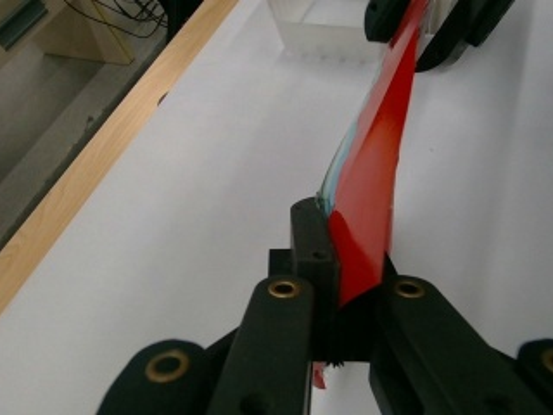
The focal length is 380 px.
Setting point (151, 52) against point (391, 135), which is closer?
point (391, 135)

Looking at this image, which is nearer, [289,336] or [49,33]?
[289,336]

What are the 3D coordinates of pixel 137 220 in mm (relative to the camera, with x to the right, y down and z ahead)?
(-144, 13, 392)

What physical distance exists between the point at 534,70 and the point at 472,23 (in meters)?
0.267

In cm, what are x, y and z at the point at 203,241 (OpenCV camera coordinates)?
(-7.0, 3.2, 36.0)

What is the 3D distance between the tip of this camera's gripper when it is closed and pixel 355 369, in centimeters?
20.0

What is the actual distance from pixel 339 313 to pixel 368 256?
14mm

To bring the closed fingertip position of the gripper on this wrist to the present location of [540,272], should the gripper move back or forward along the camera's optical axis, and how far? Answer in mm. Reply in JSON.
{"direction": "forward", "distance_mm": 162}

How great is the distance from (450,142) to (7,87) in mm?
2051

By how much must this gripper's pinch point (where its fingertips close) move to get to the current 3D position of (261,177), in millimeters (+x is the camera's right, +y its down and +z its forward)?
(-27, -38, 270)

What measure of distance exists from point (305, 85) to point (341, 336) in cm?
39.7

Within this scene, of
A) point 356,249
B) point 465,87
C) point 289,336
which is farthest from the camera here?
point 465,87

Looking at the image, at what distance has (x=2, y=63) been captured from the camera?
48.20 inches

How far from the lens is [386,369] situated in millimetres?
73

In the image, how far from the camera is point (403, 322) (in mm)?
65

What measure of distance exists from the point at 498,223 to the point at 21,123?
1.826 metres

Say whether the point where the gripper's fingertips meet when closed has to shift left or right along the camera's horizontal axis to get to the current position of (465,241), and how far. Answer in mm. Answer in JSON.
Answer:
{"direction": "right", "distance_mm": 141}

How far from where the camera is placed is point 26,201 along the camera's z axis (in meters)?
1.340

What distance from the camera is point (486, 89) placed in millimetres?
374

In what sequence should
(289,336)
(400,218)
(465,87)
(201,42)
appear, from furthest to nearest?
1. (201,42)
2. (465,87)
3. (400,218)
4. (289,336)

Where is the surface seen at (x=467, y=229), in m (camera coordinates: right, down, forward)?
(0.156, 0.018, 0.303)

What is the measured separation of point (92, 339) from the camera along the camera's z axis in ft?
1.097

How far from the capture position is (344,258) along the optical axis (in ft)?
0.277

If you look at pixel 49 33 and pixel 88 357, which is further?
pixel 49 33

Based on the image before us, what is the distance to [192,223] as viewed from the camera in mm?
374

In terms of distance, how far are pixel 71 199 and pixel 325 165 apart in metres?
0.309

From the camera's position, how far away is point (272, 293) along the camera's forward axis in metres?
0.074
